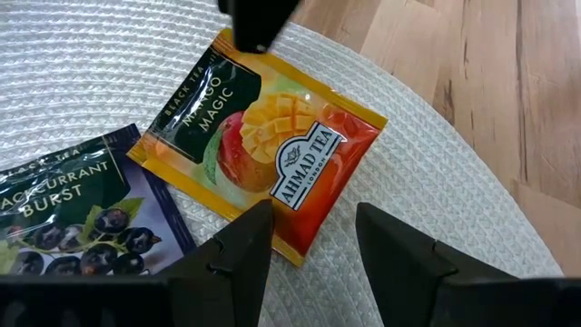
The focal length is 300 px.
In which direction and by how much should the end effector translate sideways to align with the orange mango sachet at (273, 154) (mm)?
Estimate: 17 millimetres left.
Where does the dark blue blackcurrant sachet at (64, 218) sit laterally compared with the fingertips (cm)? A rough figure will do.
Looks like 8 centimetres left.
